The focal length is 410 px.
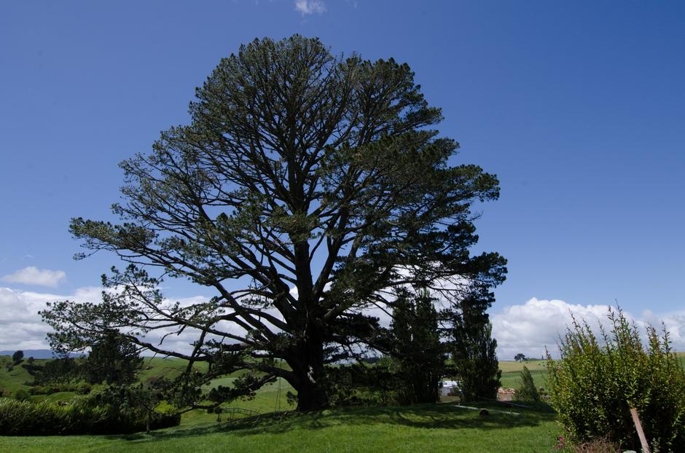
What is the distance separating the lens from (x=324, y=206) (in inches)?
640

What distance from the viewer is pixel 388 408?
16.4 metres

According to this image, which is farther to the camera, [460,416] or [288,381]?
[288,381]

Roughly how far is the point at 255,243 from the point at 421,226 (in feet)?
21.1

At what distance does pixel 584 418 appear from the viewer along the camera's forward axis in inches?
327

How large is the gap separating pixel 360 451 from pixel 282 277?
963cm

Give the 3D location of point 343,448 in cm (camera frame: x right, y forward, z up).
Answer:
(3, 1098, -595)

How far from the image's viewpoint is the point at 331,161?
15.4 m

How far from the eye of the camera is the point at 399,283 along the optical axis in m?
16.9

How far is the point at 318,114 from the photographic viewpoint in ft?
66.0

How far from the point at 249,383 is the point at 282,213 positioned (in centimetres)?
702

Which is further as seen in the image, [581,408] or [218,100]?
[218,100]

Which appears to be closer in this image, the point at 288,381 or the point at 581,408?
the point at 581,408

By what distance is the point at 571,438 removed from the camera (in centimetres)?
848

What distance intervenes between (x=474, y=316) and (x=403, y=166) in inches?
266

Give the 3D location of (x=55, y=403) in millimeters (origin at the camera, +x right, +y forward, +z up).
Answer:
(-13274, 19031, -8181)

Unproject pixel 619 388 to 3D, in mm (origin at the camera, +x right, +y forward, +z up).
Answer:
(5301, 7859, -3100)

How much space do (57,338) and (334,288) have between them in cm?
1071

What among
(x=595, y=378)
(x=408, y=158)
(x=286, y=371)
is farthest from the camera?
(x=286, y=371)

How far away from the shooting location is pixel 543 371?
11.4 metres

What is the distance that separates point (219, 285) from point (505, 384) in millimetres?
47918

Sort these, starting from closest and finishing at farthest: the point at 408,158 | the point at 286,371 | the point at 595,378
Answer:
the point at 595,378, the point at 408,158, the point at 286,371

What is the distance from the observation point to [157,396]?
15891 mm
